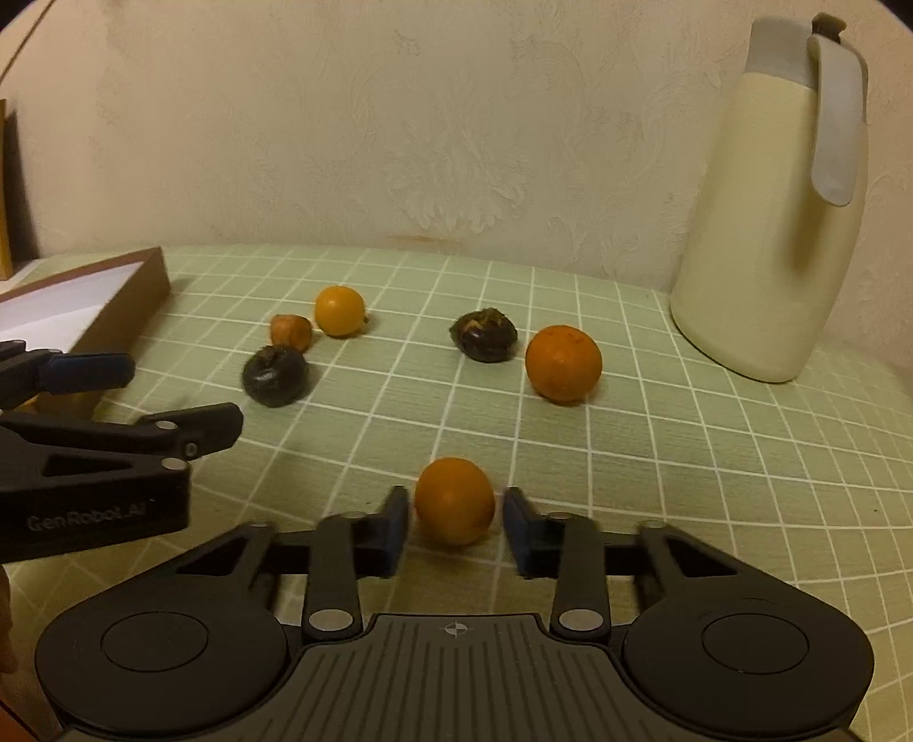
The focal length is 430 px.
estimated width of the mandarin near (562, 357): 4 centimetres
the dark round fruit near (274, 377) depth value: 21 centimetres
